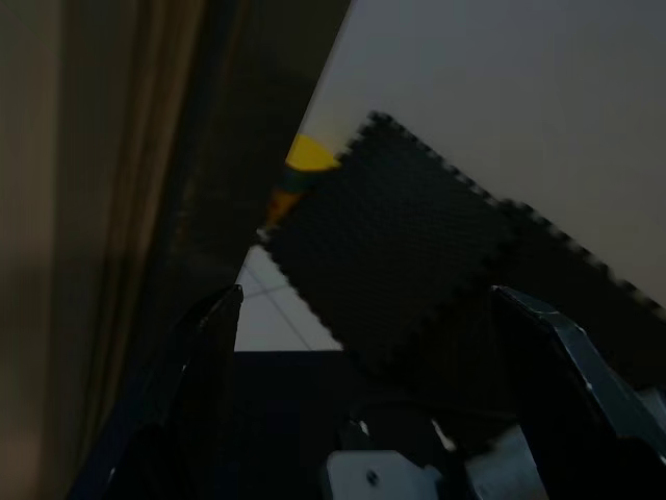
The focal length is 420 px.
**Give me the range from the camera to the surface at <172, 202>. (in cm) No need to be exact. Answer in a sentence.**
From where the picture was taken, the surface at <172, 202> is about 10 centimetres away.

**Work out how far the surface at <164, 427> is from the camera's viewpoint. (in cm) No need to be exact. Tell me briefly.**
The surface at <164, 427> sits 6 centimetres from the camera.

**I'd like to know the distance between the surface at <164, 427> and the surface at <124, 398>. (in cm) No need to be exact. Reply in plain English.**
Straight-line distance, the surface at <164, 427> to the surface at <124, 398>: 1 centimetre.

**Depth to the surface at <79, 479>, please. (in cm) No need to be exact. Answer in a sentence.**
The z-distance from the camera to the surface at <79, 479> is 6 centimetres.

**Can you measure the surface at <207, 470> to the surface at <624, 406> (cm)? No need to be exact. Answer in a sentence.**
The segment joining the surface at <207, 470> and the surface at <624, 406> has a length of 7 centimetres.

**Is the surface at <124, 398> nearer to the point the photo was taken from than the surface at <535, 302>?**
Yes

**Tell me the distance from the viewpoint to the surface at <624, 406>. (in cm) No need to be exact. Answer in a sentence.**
Seen from the camera, the surface at <624, 406> lies at a depth of 7 centimetres.

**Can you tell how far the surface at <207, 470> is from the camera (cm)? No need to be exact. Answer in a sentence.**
In this image, the depth of the surface at <207, 470> is roughly 8 centimetres.

